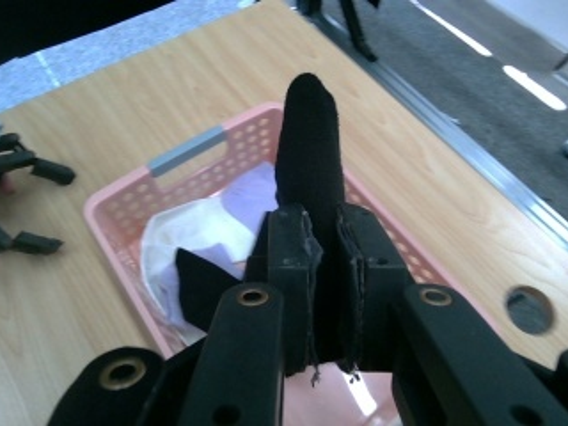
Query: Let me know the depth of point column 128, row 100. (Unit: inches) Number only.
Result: 19.1
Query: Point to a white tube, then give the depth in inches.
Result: No white tube visible
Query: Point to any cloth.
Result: column 311, row 151
